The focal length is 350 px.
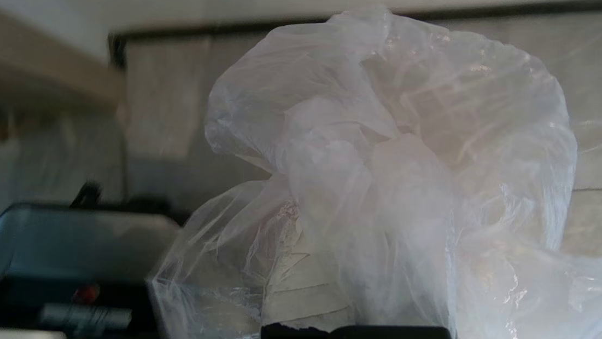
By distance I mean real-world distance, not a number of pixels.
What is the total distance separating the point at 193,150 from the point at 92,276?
1.037 feet

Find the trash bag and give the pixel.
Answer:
[387,161]

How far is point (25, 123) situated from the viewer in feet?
2.522

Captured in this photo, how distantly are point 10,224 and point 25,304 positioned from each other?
11.9cm

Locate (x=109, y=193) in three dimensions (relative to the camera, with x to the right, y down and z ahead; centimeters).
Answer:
(-40.9, 5.2, 76.0)

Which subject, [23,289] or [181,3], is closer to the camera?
[23,289]

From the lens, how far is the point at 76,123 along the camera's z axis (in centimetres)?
76.2

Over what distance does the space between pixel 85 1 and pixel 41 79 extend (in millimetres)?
163

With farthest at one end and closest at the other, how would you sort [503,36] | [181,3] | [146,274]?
[503,36] > [181,3] > [146,274]

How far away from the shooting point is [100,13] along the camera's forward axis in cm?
65.2

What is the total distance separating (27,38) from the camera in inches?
20.25

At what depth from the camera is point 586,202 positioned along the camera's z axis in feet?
2.303

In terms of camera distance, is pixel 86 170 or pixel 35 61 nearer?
pixel 35 61

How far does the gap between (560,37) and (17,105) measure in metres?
1.060

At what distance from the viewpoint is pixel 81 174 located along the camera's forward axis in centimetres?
76.1

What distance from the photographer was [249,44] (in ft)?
2.440

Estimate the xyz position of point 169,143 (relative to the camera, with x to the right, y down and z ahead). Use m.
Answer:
(-0.275, -0.055, 0.751)

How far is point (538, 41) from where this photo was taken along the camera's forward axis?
0.706 m
